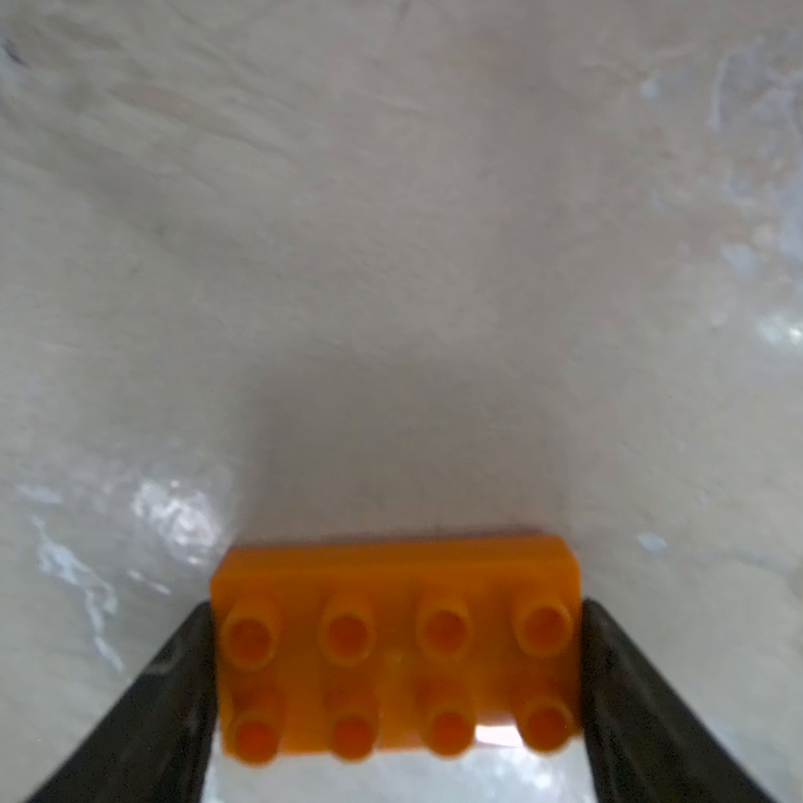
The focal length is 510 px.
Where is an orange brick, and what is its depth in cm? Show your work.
Position in the image: (380, 646)
Endpoints: (217, 657), (579, 641)
Span in the image = √((579 - 217)² + (657 - 641)²) = 362 px
True span ≈ 6.1 cm
Depth = focal length × true span / span in the image = 510 × 6.1 / 362 = 8.6 cm
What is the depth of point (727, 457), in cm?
9.9
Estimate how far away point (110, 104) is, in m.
0.089
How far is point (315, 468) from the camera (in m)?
0.096
